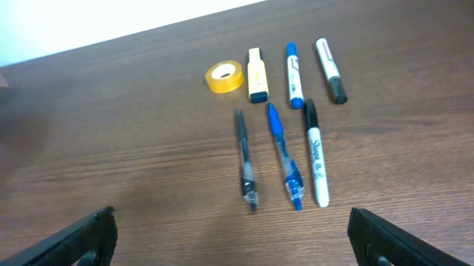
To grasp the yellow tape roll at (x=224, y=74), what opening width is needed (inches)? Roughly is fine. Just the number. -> 2
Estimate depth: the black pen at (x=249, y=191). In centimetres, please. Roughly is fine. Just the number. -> 23
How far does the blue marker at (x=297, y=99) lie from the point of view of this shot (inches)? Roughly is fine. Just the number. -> 12
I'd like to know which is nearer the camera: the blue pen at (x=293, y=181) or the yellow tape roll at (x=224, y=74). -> blue pen
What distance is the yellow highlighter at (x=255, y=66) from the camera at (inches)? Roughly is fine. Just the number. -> 14
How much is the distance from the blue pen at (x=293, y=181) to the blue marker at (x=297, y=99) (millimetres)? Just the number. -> 111
